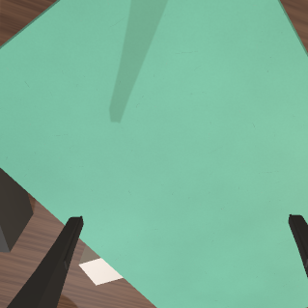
**Question:** How much distance separates the camera from the box at (183, 128) in inches?
**Answer:** 5.6

**Question:** Depth ordering question: the spot at (91, 213) in front of the spot at (80, 85) relative to the camera?
**Answer:** No.

**Question:** When you look at this photo, can you tell me which of the two, the spot at (63, 113) or the spot at (246, 252), is positioned farther away from the camera that took it?
**Answer:** spot at (246, 252)

**Question:** Camera distance of the spot at (170, 243) in inches?
**Answer:** 7.3

**Question:** which one is more distant the spot at (116, 83) or the spot at (173, 294)
**Answer:** spot at (173, 294)

